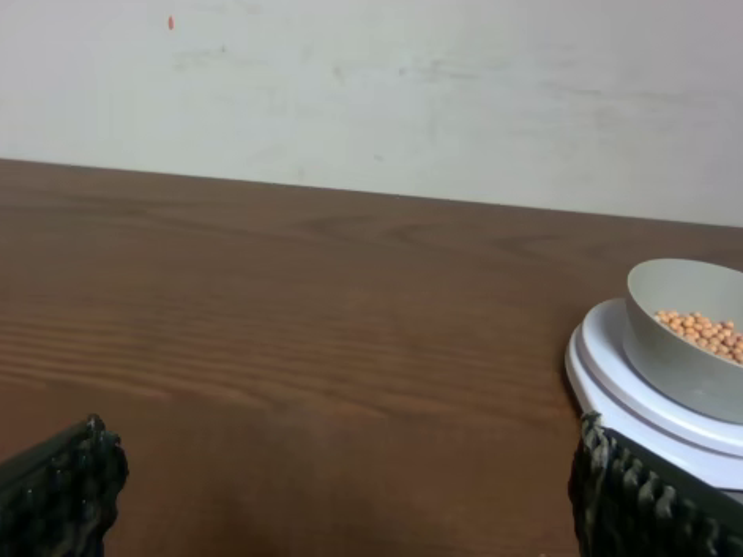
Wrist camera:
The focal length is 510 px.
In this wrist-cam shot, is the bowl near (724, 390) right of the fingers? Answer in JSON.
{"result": true}

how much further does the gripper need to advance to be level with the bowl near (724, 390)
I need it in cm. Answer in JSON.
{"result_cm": 13.9}

